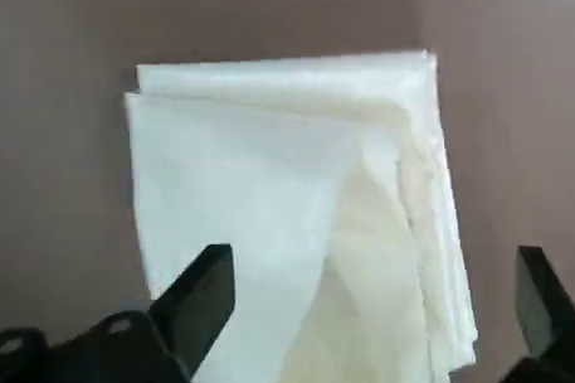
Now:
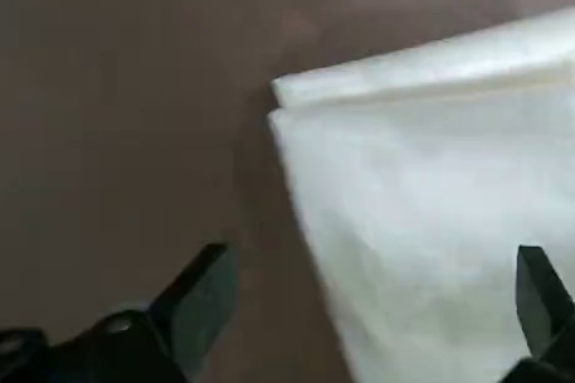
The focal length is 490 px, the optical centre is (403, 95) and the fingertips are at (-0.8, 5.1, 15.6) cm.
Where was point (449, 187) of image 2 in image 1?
[245, 195]
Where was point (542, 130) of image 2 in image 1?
[328, 160]
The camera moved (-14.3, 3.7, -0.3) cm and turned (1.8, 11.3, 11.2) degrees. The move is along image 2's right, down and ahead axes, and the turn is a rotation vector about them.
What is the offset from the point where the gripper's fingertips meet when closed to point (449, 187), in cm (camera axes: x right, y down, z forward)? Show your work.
Match in image 1: (245, 195)
Lens distortion: small
Corrected for the turn = (245, 195) rotated by (-1.8, -11.3, -11.2) degrees = (155, 262)
Parallax in x = 155 - 449 = -294 px
Pixels from centre = 155 - 403 = -248 px
Depth = (focal length * move right - pixels from centre * move ahead) / parallax = (490 * (-14.3) - (-248) * (-0.3)) / (-294) = (-7007 - 74.4) / (-294) = -7081.4 / (-294) = 24.1 cm
Right of the camera = (x - centre x) * depth / focal length = (449 - 403) * 24.1 / 490 = 2.3 cm
Down from the camera = (y - centre y) * depth / focal length = (187 - 95) * 24.1 / 490 = 4.5 cm
Offset = (right, down, depth) - fingertips = (2.3, 4.5, 24.1) - (-0.8, 5.1, 15.6) = (3.1, -0.6, 8.5) cm
Between the fingers? no
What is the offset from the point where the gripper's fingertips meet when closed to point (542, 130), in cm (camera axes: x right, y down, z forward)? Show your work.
Match in image 1: (328, 160)
Lens distortion: small
Corrected for the turn = (328, 160) rotated by (-1.8, -11.3, -11.2) degrees = (241, 203)
Parallax in x = 241 - 542 = -301 px
Pixels from centre = 241 - 403 = -162 px
Depth = (focal length * move right - pixels from centre * move ahead) / parallax = (490 * (-14.3) - (-162) * (-0.3)) / (-301) = (-7007 - 48.6) / (-301) = -7055.6 / (-301) = 23.4 cm
Right of the camera = (x - centre x) * depth / focal length = (542 - 403) * 23.4 / 490 = 6.6 cm
Down from the camera = (y - centre y) * depth / focal length = (130 - 95) * 23.4 / 490 = 1.7 cm
Offset = (right, down, depth) - fingertips = (6.6, 1.7, 23.4) - (-0.8, 5.1, 15.6) = (7.4, -3.4, 7.8) cm
Between the fingers? no
